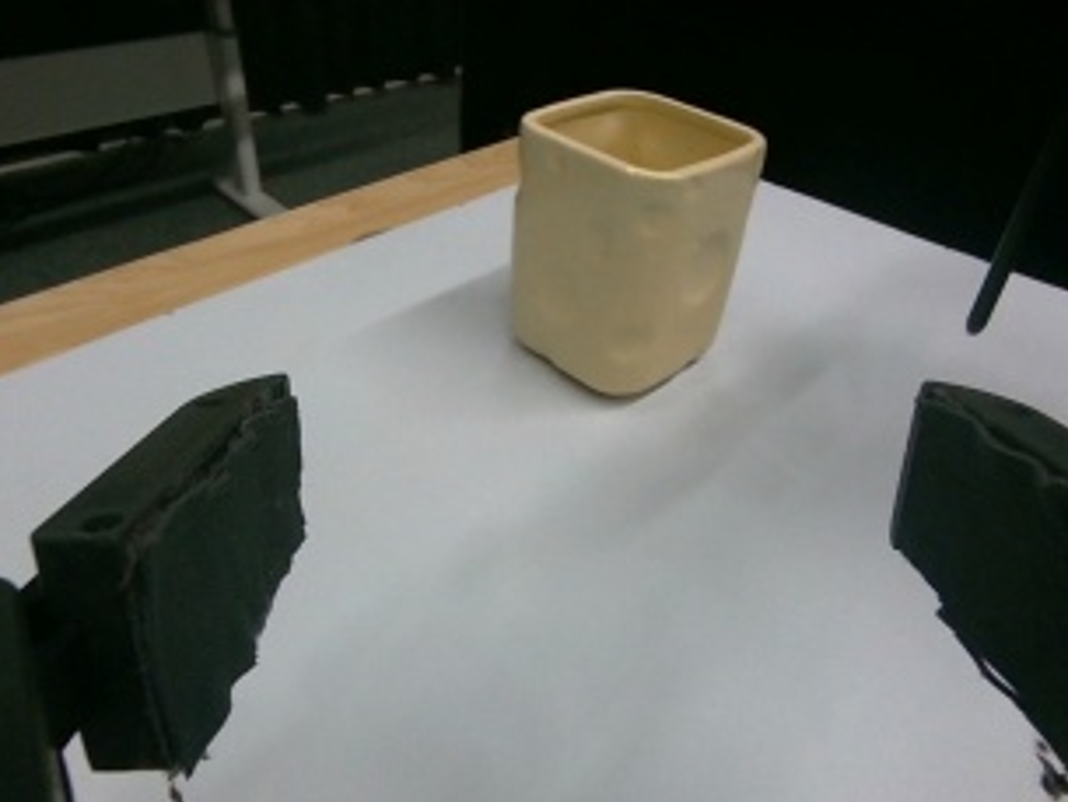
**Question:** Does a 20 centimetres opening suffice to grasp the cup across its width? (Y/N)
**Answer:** Y

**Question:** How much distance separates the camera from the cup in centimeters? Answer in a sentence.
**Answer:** Measured from the camera, the cup is 31.7 centimetres away.

